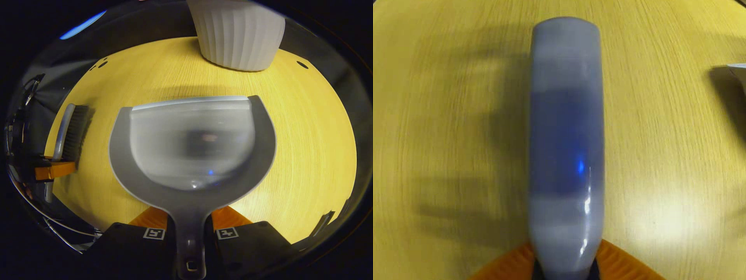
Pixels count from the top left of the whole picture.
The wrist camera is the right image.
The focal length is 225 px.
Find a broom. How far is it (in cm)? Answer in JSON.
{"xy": [566, 138], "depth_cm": 10.9}
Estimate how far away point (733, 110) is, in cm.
16.0
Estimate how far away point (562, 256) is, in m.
0.10
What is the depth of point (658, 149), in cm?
15.4
